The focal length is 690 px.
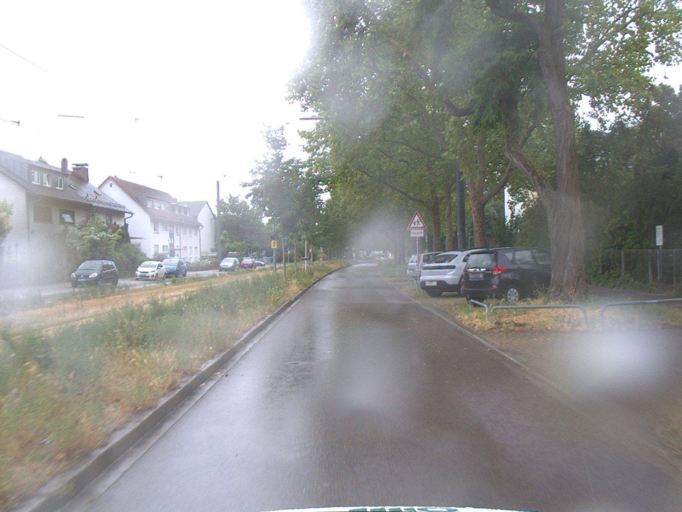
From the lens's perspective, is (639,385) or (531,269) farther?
(531,269)

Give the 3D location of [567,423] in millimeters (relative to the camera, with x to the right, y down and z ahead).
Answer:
(2072, 1461, 6244)

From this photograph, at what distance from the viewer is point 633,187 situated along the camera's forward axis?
21.7m

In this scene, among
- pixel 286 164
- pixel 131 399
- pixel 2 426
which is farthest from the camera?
pixel 286 164

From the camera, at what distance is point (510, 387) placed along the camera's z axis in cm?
811

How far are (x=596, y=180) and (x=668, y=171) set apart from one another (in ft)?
17.7

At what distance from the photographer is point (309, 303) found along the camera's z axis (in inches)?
892

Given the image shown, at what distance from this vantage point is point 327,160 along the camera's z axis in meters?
43.5

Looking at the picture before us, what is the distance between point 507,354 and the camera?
10.7 metres

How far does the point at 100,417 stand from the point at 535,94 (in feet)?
45.4

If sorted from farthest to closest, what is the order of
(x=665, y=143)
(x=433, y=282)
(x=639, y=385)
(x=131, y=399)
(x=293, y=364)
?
(x=433, y=282), (x=665, y=143), (x=293, y=364), (x=639, y=385), (x=131, y=399)

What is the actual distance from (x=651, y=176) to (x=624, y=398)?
15.0 meters

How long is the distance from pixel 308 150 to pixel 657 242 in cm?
2859

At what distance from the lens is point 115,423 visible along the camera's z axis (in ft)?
18.6

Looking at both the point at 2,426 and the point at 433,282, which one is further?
the point at 433,282

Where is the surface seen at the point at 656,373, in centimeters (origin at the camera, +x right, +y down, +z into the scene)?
(393, 140, 845)

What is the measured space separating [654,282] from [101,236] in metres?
42.7

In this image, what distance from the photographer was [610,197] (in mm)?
27306

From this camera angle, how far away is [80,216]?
6309 centimetres

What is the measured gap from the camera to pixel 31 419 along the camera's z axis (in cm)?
560

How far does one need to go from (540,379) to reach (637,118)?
55.9 feet

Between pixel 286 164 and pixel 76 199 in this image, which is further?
pixel 76 199

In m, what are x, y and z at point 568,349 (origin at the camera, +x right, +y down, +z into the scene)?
(3.51, 1.37, 10.50)
